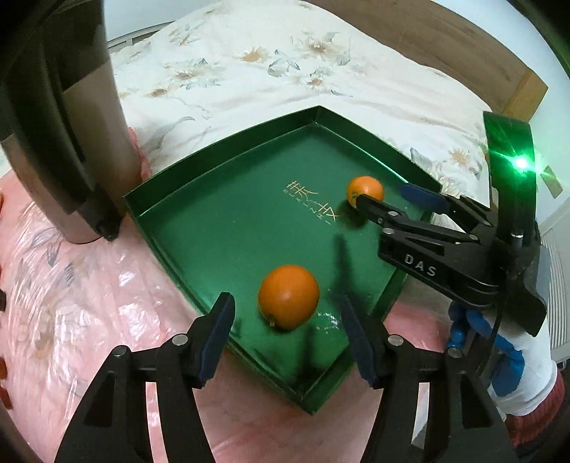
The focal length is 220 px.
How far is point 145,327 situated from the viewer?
0.12m

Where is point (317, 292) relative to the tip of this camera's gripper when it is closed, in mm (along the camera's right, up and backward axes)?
(20, 2, -4)

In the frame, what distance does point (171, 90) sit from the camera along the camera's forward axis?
0.30 m

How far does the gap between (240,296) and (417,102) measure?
22.26 inches

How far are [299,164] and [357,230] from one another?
10.3 cm

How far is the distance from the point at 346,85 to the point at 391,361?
533 mm

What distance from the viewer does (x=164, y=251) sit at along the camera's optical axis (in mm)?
164

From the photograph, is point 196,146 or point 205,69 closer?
point 196,146

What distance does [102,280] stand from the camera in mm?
140

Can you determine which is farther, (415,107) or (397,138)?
(415,107)

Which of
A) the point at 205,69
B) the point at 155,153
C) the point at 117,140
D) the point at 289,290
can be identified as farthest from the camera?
the point at 205,69

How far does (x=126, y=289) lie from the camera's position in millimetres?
139

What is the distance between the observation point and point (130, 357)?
2.39 inches

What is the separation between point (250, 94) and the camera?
0.32m

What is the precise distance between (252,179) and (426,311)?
0.22 m

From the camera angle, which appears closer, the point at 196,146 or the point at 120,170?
the point at 120,170

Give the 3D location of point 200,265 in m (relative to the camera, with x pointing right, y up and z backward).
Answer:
(-0.069, -0.020, -0.165)

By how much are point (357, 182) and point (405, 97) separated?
0.41 m

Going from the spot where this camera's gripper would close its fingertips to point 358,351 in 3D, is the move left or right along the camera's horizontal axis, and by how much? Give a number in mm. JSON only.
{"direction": "right", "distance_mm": 31}

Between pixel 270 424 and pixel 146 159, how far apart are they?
0.989 ft

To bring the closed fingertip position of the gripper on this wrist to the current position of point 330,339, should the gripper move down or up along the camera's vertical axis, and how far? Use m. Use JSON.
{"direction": "down", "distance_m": 0.039}

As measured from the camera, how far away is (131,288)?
0.462ft

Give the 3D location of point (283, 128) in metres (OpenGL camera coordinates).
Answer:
(-0.004, 0.150, -0.266)

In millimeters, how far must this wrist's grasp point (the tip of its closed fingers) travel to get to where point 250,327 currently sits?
40

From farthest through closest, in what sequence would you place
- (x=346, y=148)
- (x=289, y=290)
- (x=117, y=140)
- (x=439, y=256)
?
(x=346, y=148), (x=117, y=140), (x=289, y=290), (x=439, y=256)

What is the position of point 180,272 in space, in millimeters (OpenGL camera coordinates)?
(-84, -25, -158)

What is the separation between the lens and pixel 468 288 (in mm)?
81
